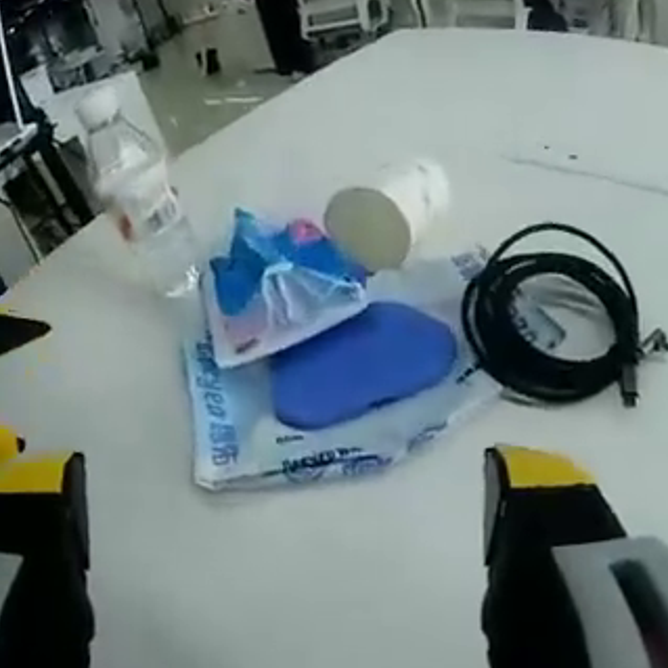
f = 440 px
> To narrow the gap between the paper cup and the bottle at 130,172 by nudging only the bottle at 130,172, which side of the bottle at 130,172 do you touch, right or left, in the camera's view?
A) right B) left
B
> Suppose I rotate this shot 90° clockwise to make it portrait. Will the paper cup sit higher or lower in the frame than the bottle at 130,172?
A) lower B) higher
A
